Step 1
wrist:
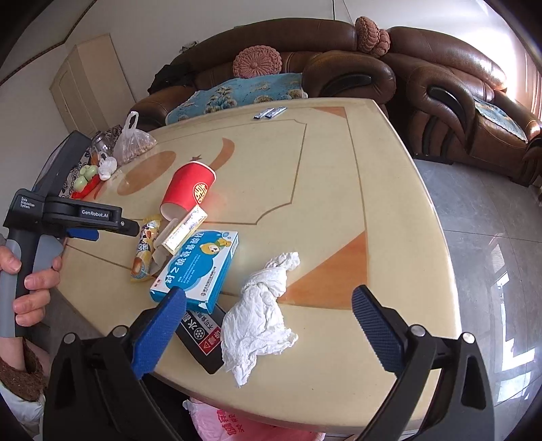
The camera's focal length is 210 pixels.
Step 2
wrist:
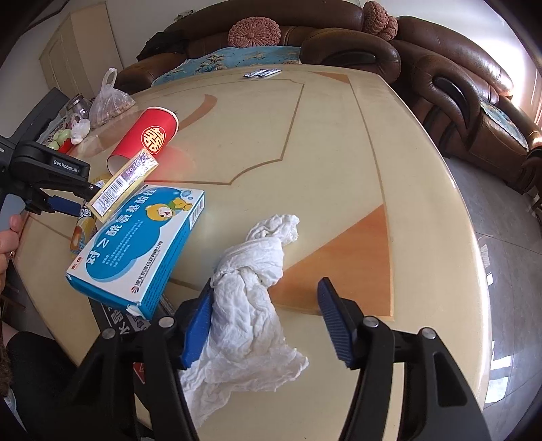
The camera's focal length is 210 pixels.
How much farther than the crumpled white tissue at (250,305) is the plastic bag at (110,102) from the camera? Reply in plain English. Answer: The range offset of the plastic bag at (110,102) beyond the crumpled white tissue at (250,305) is 31.4cm.
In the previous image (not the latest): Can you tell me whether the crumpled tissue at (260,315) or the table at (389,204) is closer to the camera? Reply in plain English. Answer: The crumpled tissue at (260,315) and the table at (389,204) differ in depth, and the closer of them is the crumpled tissue.
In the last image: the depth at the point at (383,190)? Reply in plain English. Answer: The scene depth at the point at (383,190) is 16.9cm.
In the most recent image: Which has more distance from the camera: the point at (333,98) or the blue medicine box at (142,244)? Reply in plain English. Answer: Of the blue medicine box at (142,244) and the point at (333,98), the one farther from the camera is the point at (333,98).
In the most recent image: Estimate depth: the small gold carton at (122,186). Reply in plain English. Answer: From the lens, the small gold carton at (122,186) is about 11.7cm away.
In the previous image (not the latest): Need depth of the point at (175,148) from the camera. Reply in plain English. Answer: The distance between the lens and the point at (175,148) is 53.3cm.
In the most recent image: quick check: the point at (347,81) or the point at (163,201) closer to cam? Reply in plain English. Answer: The nearer to the camera, of the point at (347,81) and the point at (163,201), is the point at (163,201).
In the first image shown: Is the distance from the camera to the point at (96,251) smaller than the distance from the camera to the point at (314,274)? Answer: no
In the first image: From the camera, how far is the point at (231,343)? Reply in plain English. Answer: The distance between the camera and the point at (231,343) comes out to 14.1cm.
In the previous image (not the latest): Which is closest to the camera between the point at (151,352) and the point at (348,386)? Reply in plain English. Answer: Between the point at (151,352) and the point at (348,386), the one closer to the camera is the point at (151,352).
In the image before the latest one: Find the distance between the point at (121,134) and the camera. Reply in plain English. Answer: The depth of the point at (121,134) is 57.8cm.
